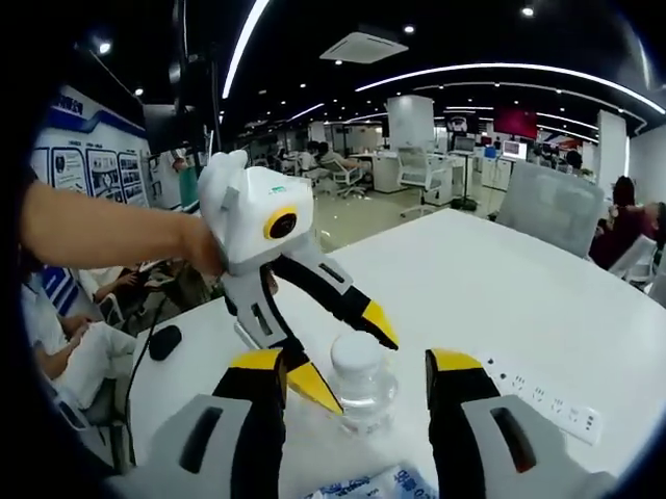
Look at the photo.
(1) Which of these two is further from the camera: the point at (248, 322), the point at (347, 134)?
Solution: point at (347, 134)
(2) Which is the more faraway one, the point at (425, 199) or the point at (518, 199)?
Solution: point at (425, 199)
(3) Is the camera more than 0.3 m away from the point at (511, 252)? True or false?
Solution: true
